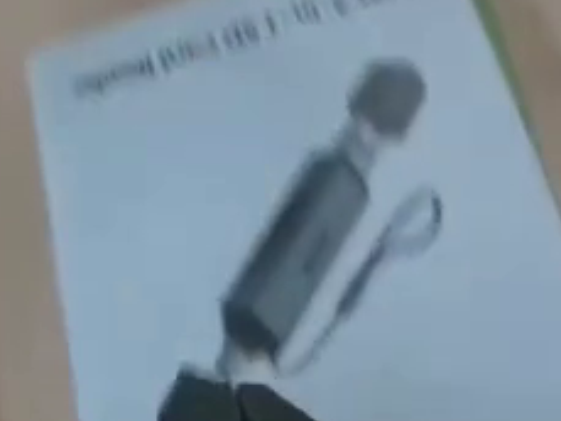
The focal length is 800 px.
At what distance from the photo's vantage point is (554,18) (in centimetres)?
16.3

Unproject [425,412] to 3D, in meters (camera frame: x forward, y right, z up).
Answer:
(0.127, 0.022, -0.032)

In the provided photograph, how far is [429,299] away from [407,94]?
0.145ft

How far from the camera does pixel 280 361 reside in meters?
0.134

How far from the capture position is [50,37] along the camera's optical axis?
0.601 ft

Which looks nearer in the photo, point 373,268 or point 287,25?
point 373,268

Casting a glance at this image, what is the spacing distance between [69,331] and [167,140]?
0.145 feet

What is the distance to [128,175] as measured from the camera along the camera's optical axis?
16.4 cm

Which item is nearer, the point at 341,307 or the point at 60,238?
the point at 341,307

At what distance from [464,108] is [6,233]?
9.6cm

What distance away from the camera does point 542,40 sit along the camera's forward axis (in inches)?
6.38

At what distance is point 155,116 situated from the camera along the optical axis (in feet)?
0.551

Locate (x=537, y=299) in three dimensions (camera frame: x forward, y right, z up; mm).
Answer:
(136, 41, -15)

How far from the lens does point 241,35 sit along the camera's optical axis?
17.2 centimetres

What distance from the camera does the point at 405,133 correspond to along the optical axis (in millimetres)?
157

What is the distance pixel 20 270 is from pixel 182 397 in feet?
0.152

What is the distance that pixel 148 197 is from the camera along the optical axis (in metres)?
0.161

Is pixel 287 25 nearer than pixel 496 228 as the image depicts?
No

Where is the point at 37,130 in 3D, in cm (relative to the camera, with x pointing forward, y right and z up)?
(17.4, -5.4, 1.8)

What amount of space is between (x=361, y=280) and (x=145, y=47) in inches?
2.93
